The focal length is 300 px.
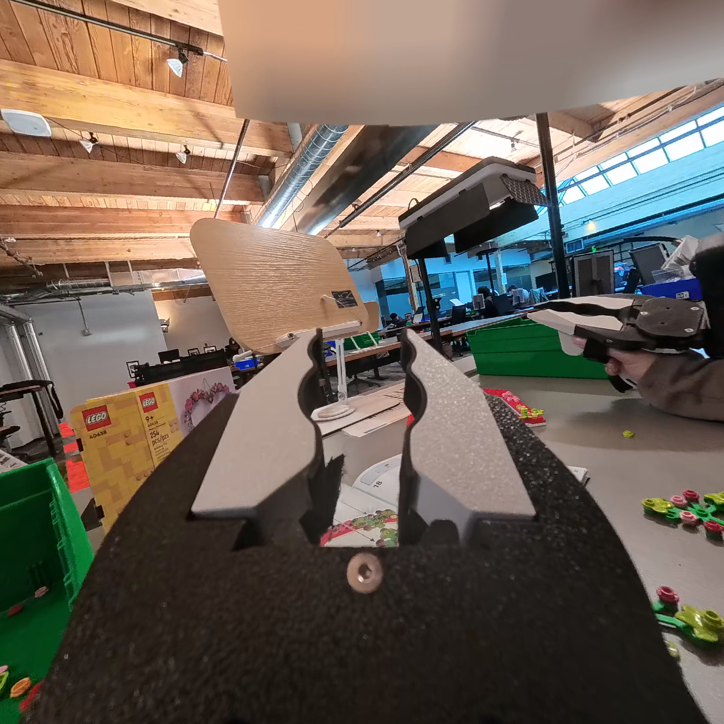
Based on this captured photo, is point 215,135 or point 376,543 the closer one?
point 376,543

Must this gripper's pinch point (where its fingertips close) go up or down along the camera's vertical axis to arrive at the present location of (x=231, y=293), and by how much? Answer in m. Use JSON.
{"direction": "up", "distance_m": 0.087}

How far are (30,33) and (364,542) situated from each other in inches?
154.48

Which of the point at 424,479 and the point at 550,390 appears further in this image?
the point at 550,390

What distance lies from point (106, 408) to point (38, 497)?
0.279 feet

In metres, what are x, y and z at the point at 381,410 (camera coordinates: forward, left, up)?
(0.558, -0.035, -0.089)

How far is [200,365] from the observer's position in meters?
3.109

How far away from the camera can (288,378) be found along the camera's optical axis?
10.0 cm

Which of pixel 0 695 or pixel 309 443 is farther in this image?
pixel 0 695

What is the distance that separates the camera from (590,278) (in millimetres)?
1732

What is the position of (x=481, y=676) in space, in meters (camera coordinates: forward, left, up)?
(0.040, -0.016, -0.041)

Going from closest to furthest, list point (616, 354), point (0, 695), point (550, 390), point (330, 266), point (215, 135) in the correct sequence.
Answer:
point (0, 695), point (616, 354), point (550, 390), point (330, 266), point (215, 135)

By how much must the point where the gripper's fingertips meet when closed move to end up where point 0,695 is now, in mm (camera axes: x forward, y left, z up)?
(15, 200, -199)

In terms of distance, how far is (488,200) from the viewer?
0.600 meters

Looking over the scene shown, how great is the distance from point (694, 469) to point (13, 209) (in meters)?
6.548

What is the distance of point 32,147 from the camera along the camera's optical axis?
10.376 ft

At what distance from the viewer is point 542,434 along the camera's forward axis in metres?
0.344

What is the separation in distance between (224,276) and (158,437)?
24.1 centimetres

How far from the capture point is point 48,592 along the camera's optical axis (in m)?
0.244

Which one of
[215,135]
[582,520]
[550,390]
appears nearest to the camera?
[582,520]

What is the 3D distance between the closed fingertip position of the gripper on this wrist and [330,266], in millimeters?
552

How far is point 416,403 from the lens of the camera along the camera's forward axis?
9.8 centimetres

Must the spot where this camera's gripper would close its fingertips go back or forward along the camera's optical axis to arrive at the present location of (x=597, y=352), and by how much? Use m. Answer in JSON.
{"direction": "forward", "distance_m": 0.208}

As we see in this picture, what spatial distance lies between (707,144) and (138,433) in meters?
8.017

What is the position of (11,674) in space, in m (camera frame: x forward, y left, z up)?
(0.179, 0.207, -0.185)

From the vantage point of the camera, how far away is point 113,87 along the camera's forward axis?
2.623 meters

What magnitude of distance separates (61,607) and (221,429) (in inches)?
11.32
